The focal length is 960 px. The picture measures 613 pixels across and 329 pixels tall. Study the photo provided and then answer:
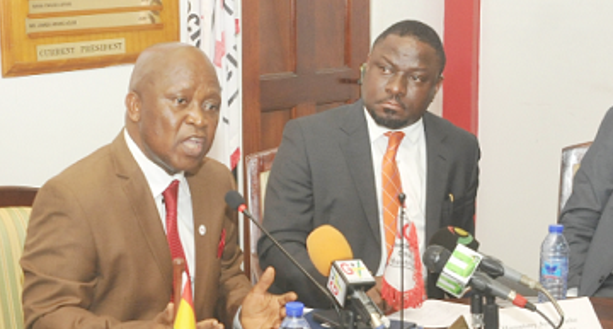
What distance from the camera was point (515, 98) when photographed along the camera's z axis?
6010 mm

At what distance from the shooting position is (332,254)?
2202 millimetres

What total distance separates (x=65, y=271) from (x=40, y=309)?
11 cm

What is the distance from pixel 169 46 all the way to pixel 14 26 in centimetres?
132

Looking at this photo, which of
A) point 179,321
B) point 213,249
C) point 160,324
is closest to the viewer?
point 179,321

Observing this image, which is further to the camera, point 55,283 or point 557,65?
point 557,65

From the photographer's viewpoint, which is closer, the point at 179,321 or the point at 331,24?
the point at 179,321

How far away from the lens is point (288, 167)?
3377 millimetres

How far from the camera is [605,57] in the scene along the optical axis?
18.4ft

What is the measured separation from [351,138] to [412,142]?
0.78 ft

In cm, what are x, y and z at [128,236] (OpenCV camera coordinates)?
(-46, 18, 246)

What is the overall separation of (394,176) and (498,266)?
4.02 feet

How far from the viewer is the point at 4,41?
3620 millimetres

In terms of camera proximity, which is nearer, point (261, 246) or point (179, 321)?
point (179, 321)

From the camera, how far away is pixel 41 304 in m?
2.31

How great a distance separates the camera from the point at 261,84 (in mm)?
5029

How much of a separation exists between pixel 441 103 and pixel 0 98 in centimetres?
329

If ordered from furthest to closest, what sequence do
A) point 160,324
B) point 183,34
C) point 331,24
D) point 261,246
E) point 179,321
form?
point 331,24 → point 183,34 → point 261,246 → point 160,324 → point 179,321

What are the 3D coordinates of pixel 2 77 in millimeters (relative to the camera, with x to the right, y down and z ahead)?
(-1151, -329, 3632)

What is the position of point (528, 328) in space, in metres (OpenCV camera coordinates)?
(0.60, 0.44, 2.61)

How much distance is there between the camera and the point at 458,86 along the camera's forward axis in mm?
6162

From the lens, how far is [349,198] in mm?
3364

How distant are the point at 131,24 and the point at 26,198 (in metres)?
1.33
